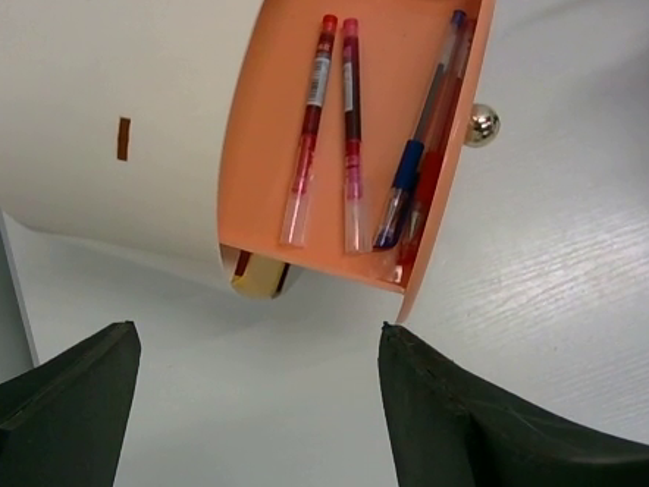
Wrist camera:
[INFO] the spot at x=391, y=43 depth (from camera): 14 inches
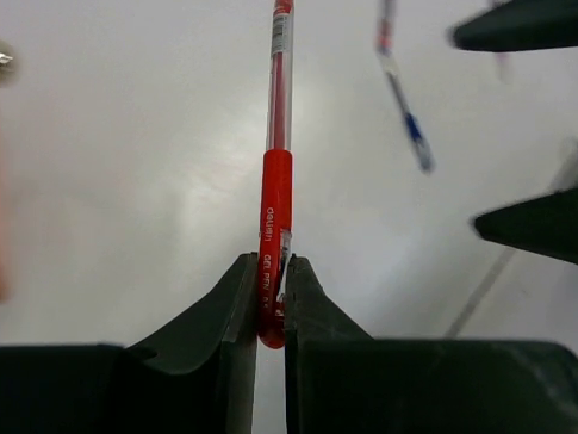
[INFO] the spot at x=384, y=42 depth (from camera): 21 inches
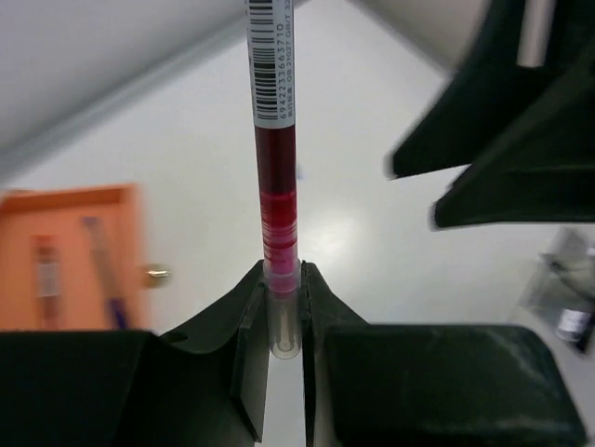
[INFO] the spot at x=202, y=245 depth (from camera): 21 inches
